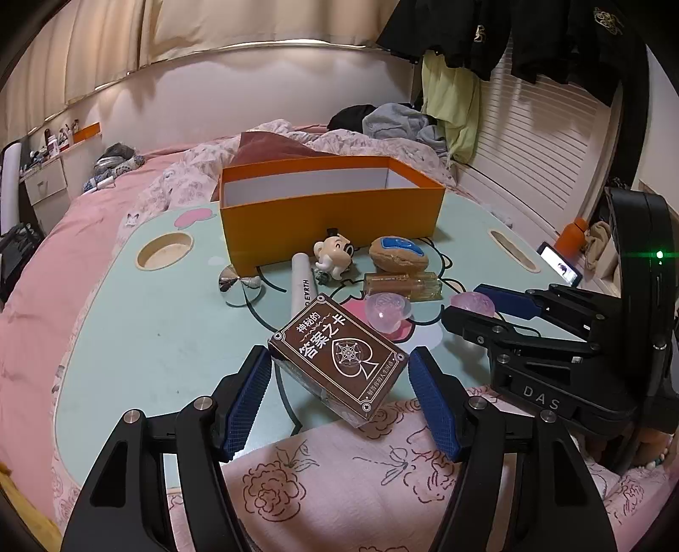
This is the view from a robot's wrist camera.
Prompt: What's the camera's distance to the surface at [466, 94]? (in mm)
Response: 737 mm

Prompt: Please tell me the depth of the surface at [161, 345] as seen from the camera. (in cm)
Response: 16.8 cm

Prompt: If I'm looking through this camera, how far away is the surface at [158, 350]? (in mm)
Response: 165 mm

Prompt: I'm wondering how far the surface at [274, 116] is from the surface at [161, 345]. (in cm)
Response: 138.0 cm

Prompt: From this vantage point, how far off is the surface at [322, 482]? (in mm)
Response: 94 mm

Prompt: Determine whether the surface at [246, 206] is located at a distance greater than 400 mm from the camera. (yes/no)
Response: No

